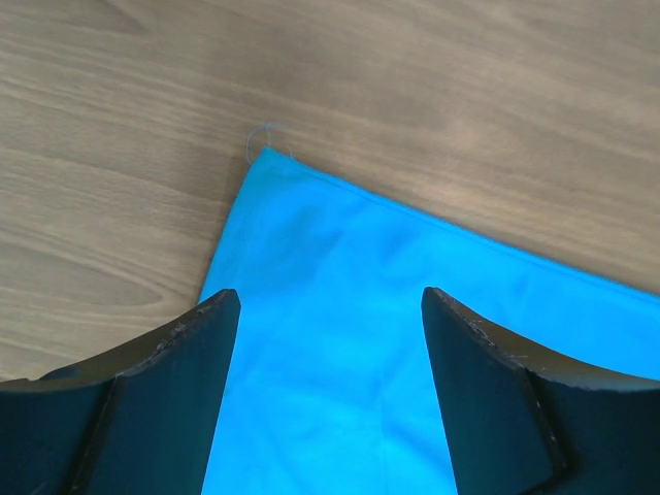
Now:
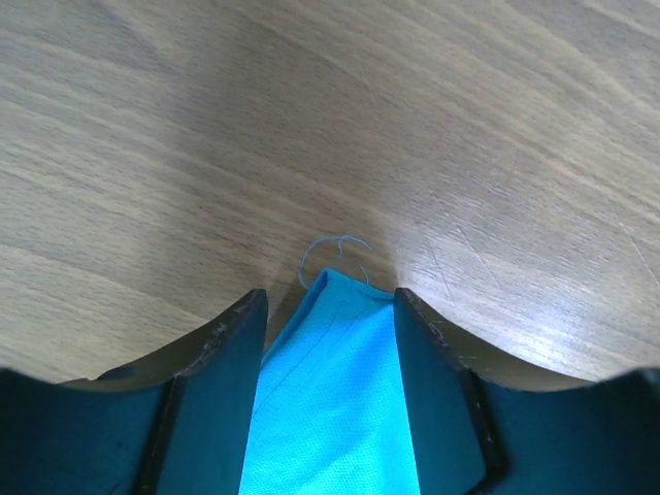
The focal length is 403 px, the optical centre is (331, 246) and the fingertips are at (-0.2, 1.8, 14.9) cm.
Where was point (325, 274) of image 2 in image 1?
[264, 152]
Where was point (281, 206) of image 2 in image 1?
[224, 105]
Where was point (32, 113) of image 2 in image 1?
[66, 68]
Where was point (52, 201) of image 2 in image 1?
[78, 122]
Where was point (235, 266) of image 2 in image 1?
[199, 150]
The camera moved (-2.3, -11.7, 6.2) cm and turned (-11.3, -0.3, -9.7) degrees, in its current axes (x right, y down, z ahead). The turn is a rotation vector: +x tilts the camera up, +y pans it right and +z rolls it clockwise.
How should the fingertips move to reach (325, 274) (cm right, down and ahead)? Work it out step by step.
In image 1: (264, 152)
Lens distortion: small
Corrected for the turn = (264, 152) rotated by (11.3, 0.3, 9.7) degrees = (286, 53)
Shift in y = 53 - 274 = -221 px
Pixels from centre = 53 - 246 = -193 px
Depth = (focal length * move down - pixels from centre * move ahead) / shift = (403 * (-11.7) - (-193) * 6.2) / (-221) = (-4715.1 - (-1196.6)) / (-221) = -3518.5 / (-221) = 15.9 cm
Right of the camera = (x - centre x) * depth / focal length = (325 - 331) * 15.9 / 403 = -0.2 cm
Down from the camera = (y - centre y) * depth / focal length = (274 - 246) * 15.9 / 403 = 1.1 cm
Offset = (right, down, depth) - fingertips = (-0.2, 1.1, 15.9) - (-0.2, 1.8, 14.9) = (0.0, -0.7, 1.0) cm
Between the fingers? maybe
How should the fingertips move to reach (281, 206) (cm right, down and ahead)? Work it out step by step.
In image 1: (224, 105)
Lens distortion: small
Corrected for the turn = (224, 105) rotated by (11.3, 0.3, 9.7) degrees = (251, -10)
Shift in y = -10 - 206 = -216 px
Pixels from centre = -10 - 246 = -256 px
Depth = (focal length * move down - pixels from centre * move ahead) / shift = (403 * (-11.7) - (-256) * 6.2) / (-216) = (-4715.1 - (-1587.2)) / (-216) = -3127.9 / (-216) = 14.5 cm
Right of the camera = (x - centre x) * depth / focal length = (281 - 331) * 14.5 / 403 = -1.8 cm
Down from the camera = (y - centre y) * depth / focal length = (206 - 246) * 14.5 / 403 = -1.4 cm
Offset = (right, down, depth) - fingertips = (-1.8, -1.4, 14.5) - (-0.2, 1.8, 14.9) = (-1.6, -3.2, -0.4) cm
Between the fingers? no
